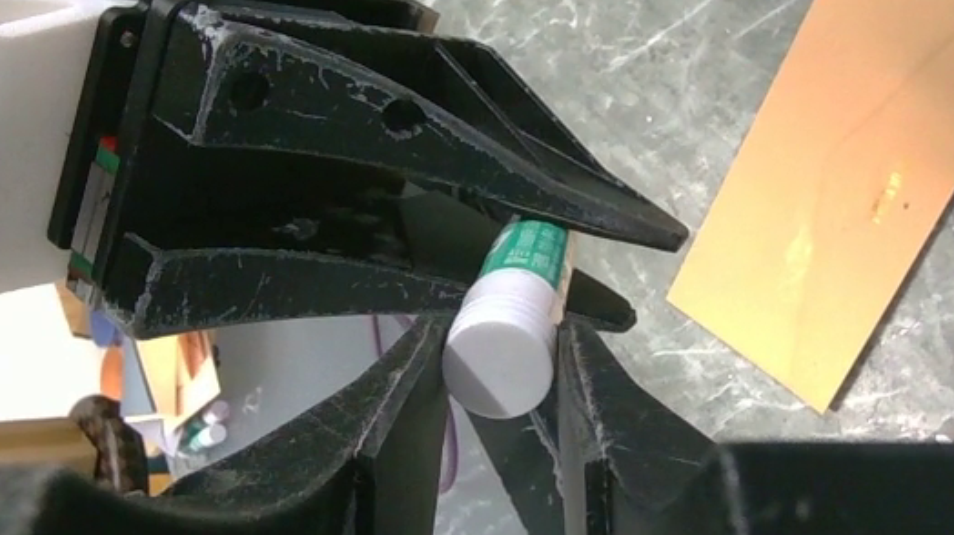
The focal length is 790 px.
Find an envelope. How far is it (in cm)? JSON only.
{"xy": [927, 20], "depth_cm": 36.8}
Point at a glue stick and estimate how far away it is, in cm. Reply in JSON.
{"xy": [497, 357], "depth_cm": 13.3}
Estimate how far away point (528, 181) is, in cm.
17.7
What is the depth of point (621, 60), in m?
0.494
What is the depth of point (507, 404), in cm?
13.5
